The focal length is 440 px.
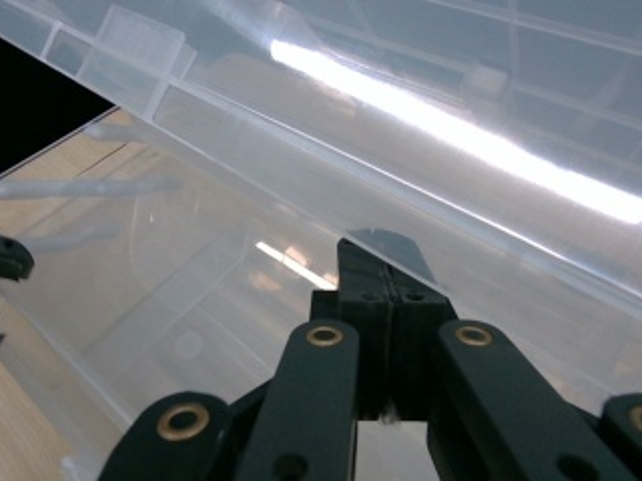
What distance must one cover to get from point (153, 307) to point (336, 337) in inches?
12.85

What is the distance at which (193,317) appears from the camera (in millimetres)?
359

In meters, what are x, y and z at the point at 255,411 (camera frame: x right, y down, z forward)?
(-0.010, 0.027, 0.068)

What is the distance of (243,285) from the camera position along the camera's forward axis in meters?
0.375

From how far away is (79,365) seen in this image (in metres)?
0.336

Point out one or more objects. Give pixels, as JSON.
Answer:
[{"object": "clear plastic box", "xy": [552, 171]}]

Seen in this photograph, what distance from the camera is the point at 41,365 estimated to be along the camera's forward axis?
33.8cm

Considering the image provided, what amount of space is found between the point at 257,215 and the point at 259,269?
0.210ft

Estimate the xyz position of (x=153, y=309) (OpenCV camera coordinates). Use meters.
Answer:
(-0.138, 0.057, 0.365)

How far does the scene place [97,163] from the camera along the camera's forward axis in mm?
488

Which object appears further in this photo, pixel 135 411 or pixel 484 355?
pixel 135 411

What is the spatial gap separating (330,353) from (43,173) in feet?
1.712

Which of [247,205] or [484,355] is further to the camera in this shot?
[247,205]

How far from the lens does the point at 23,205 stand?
453 mm

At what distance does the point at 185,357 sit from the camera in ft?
1.103

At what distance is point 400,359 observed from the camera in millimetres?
81

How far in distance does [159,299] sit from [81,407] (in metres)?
0.096

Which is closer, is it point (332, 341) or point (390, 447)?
point (332, 341)
